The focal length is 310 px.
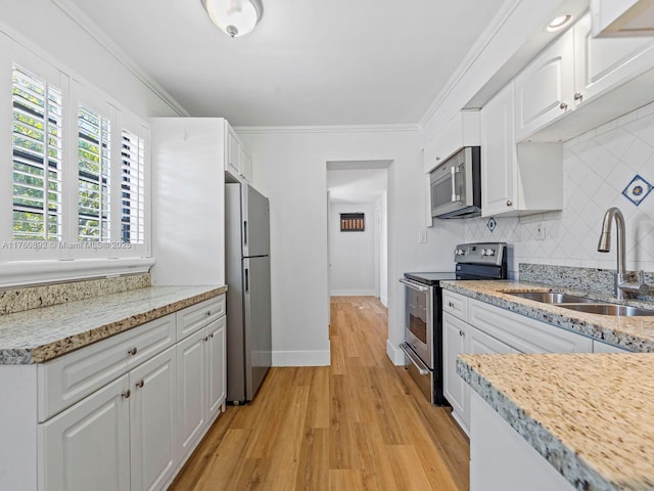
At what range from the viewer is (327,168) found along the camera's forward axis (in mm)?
3322

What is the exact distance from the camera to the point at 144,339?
1.30 metres

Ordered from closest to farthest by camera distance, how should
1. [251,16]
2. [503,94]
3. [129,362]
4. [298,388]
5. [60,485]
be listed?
[60,485]
[129,362]
[251,16]
[503,94]
[298,388]

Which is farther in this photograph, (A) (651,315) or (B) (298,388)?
(B) (298,388)

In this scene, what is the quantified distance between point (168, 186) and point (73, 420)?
173cm

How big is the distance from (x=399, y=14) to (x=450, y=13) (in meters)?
0.27

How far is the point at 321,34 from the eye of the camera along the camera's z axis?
1.81 metres

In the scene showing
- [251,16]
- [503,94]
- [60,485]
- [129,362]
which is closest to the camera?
[60,485]

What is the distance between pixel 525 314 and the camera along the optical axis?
4.34 feet

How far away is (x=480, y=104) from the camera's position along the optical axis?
2.19 m

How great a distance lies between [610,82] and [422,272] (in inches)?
82.2

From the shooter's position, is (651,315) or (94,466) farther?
(651,315)

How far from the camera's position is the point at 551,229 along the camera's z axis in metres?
1.96

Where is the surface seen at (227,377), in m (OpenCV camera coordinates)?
(-0.74, 0.98, 2.29)

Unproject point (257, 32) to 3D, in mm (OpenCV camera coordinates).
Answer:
(-403, -1227, 1790)

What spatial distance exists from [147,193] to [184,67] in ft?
3.02

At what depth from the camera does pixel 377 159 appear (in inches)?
125

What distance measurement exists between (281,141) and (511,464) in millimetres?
3113

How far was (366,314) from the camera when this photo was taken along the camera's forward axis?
17.6ft

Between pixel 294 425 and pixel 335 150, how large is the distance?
2434mm

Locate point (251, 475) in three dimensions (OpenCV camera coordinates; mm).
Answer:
(-386, 1178, 1596)

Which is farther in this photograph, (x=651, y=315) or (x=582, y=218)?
(x=582, y=218)

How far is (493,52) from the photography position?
5.92ft
